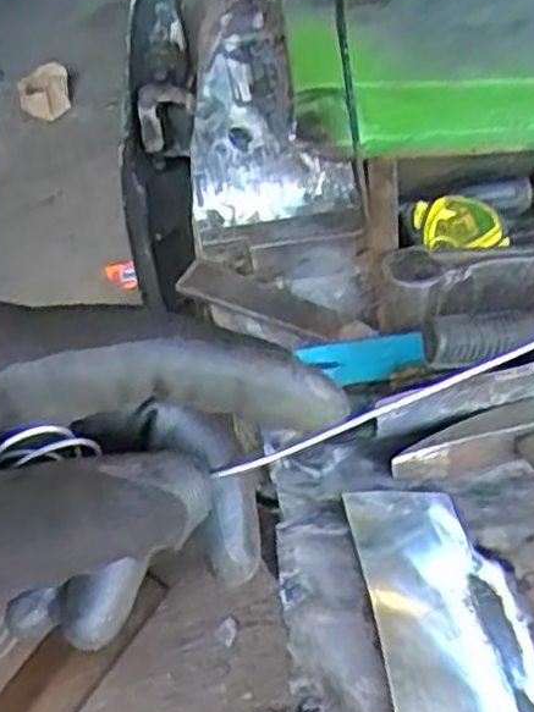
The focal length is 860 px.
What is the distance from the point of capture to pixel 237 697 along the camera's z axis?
4.320 ft

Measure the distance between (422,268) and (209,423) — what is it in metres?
0.29

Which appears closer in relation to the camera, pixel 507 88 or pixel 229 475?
pixel 229 475

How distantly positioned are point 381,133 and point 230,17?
17.1cm

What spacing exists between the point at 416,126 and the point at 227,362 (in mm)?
301

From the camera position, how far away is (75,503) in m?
0.20

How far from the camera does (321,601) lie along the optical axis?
14.14 inches

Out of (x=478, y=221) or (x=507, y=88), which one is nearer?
(x=507, y=88)

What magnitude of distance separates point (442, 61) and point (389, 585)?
29.0cm

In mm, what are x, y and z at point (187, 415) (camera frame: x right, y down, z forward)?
(-22, 16, 235)

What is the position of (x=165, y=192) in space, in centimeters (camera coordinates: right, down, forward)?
(-8.7, -14.0, 76.2)

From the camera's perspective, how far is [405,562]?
36.7cm

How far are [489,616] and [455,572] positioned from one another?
0.97 inches

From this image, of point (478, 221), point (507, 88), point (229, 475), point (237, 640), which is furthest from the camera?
point (237, 640)

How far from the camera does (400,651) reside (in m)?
0.33

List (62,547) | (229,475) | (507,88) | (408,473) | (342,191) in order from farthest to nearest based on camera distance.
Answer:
(342,191), (507,88), (408,473), (229,475), (62,547)

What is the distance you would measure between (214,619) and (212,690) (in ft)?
0.41

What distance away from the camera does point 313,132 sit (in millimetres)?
497

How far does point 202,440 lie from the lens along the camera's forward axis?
237 mm

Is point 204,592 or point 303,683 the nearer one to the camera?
point 303,683

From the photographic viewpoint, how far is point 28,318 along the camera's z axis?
8.59 inches

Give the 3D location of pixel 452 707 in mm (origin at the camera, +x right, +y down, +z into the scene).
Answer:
(70, 133, 312)

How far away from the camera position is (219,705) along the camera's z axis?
131.3 centimetres
